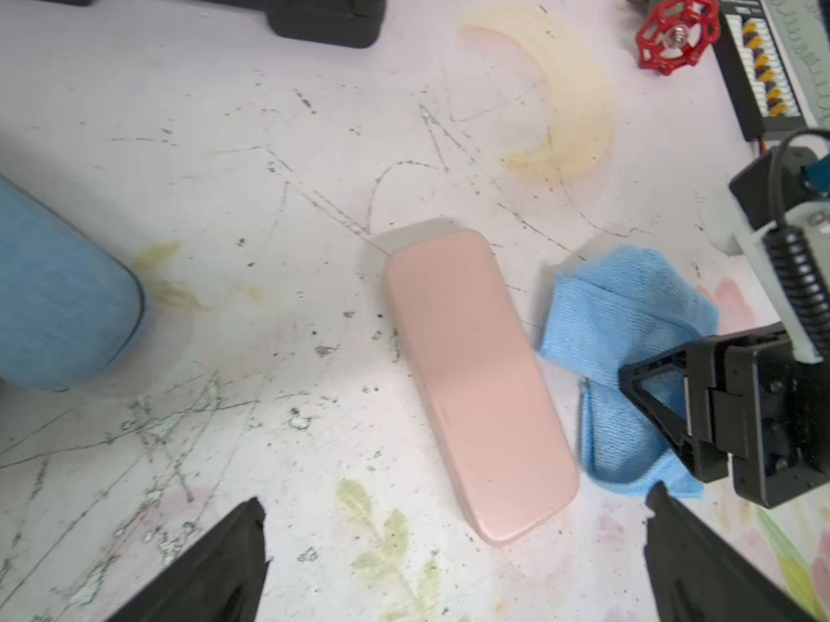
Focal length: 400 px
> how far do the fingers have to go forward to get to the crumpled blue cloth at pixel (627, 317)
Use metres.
0.183
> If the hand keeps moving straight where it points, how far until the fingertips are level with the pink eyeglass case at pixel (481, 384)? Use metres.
0.118
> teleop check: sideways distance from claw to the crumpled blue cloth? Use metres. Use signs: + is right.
0.119
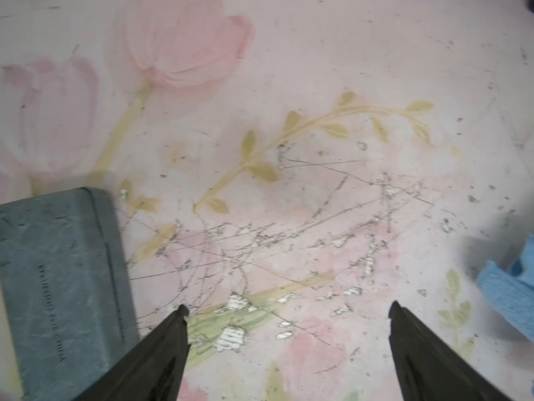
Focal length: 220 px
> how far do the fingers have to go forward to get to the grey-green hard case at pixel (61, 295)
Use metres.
0.050
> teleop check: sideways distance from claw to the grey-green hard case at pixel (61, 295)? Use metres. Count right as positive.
-0.163
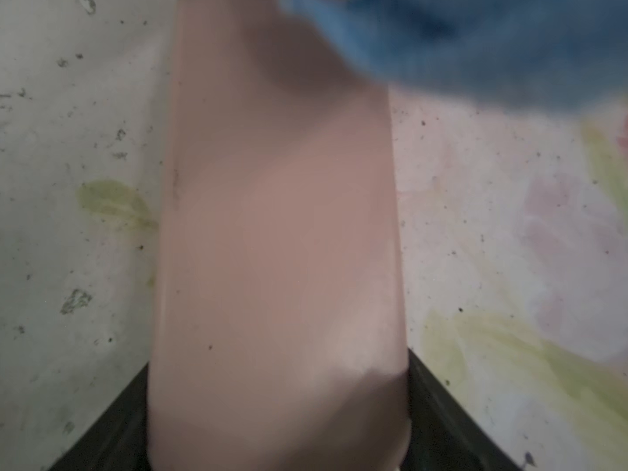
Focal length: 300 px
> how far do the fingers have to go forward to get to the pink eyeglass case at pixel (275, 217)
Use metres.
0.009
